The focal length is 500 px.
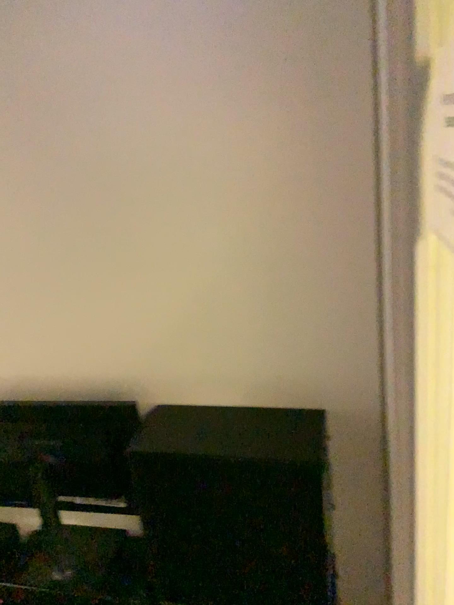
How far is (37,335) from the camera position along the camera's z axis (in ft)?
4.59

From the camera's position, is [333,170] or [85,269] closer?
[333,170]

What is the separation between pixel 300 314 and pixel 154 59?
2.14ft

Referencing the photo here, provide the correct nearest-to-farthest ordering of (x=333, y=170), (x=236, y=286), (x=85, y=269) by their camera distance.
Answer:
(x=333, y=170) < (x=236, y=286) < (x=85, y=269)

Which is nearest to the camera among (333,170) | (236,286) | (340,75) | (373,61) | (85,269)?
(373,61)

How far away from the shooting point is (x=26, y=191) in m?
1.25

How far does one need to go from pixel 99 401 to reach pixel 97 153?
675 millimetres

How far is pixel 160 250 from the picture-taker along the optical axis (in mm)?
1221

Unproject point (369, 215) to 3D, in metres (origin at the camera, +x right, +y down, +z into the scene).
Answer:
(0.31, -0.17, 1.09)

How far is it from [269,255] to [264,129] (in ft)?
0.90

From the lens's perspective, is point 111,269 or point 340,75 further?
point 111,269

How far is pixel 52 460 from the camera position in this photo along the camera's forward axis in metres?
1.38

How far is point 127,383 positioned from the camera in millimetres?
1373

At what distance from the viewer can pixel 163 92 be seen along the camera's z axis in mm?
1095

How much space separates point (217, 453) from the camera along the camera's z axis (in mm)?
1142

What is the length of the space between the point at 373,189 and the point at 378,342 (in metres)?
0.36

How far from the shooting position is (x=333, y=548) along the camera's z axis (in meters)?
1.40

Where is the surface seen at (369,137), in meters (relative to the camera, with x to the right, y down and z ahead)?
(0.29, -0.32, 1.03)

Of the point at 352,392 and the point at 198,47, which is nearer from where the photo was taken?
the point at 198,47

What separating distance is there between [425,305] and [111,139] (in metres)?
0.79

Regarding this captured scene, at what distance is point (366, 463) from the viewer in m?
1.29

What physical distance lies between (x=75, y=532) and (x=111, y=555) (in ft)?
0.48

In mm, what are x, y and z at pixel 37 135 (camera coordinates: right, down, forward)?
(-446, -383, 1196)
